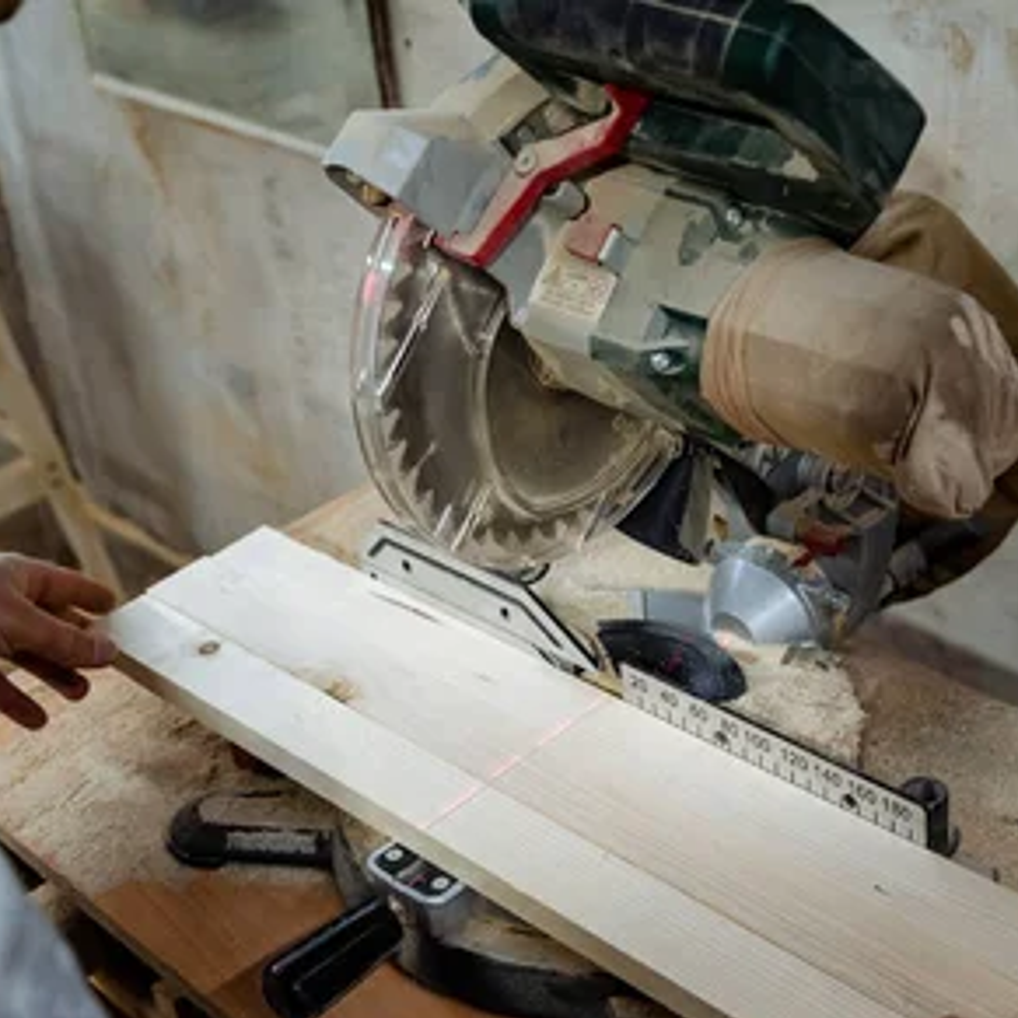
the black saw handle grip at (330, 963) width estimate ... 0.1 feet.
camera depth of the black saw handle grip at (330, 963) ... 4.6 feet.
